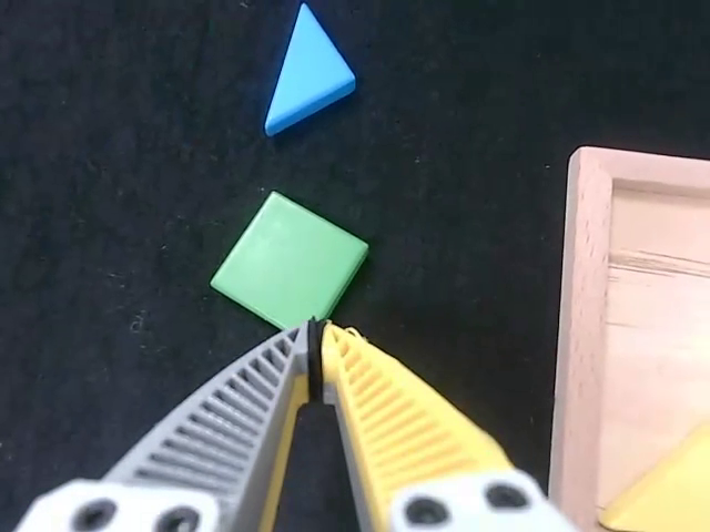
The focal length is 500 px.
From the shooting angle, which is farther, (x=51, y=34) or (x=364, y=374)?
(x=51, y=34)

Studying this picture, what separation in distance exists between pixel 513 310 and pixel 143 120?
136 mm

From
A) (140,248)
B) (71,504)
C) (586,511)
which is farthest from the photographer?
(140,248)

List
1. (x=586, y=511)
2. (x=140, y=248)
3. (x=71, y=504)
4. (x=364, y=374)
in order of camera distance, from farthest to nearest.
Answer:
1. (x=140, y=248)
2. (x=586, y=511)
3. (x=364, y=374)
4. (x=71, y=504)

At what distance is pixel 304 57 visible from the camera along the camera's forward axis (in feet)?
0.55

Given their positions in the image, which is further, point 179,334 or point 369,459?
point 179,334

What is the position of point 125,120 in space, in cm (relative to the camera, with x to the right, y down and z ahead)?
(-7.3, -4.7, 17.1)

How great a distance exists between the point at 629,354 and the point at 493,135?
79 mm

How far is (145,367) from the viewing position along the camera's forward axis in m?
0.15

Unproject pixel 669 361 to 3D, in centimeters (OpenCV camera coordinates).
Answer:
(9.4, 3.0, 14.6)

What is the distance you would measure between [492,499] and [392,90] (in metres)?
0.14

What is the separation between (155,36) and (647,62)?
0.561ft

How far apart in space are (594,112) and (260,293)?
126 millimetres

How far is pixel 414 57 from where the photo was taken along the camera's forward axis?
17.5cm

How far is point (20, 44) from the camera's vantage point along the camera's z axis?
179 millimetres

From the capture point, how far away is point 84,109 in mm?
172

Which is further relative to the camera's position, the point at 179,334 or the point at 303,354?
the point at 179,334

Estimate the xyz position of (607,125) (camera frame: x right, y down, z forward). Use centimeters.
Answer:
(8.8, -4.5, 16.9)

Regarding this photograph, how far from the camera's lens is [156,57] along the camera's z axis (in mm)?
176

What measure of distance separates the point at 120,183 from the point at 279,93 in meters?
0.06

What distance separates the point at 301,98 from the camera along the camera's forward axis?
0.16 metres

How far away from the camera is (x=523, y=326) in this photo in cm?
15.4

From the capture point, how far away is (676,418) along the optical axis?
0.469 feet
